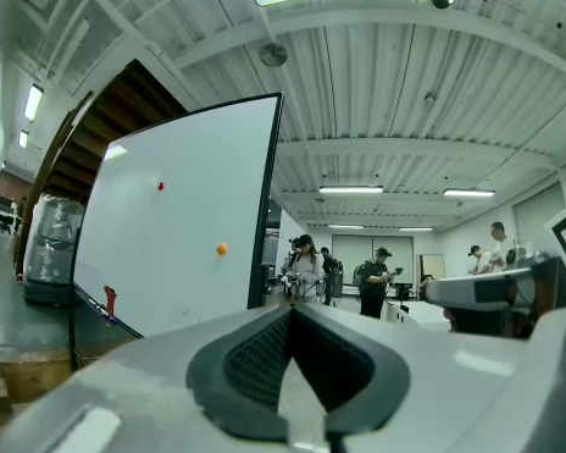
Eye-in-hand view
The point at 327,215 and the board at 183,221 are 12.2 ft apart.
The point at 401,131 lies at a distance from the point at 410,258 of about 9.9 ft.
From the viewpoint of this photo, the board at 183,221 is 1.7 ft away.
Seen from the camera, the point at 410,258 lies at a depth of 12.2 ft.
As far as I can tell, the point at 137,149 is 2.3 ft from the camera.
